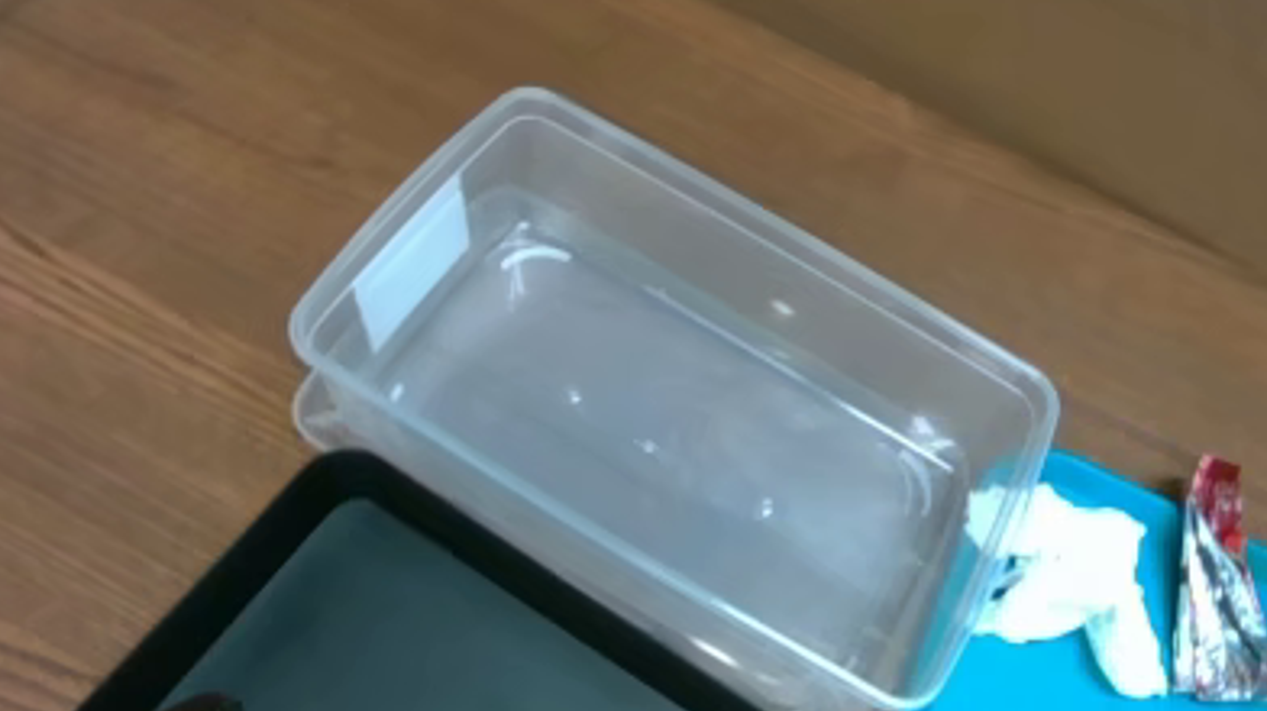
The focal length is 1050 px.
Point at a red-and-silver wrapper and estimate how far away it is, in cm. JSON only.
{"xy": [1226, 654], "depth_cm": 55.7}
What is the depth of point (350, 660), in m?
0.474
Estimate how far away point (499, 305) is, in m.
0.573
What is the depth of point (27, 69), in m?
0.580
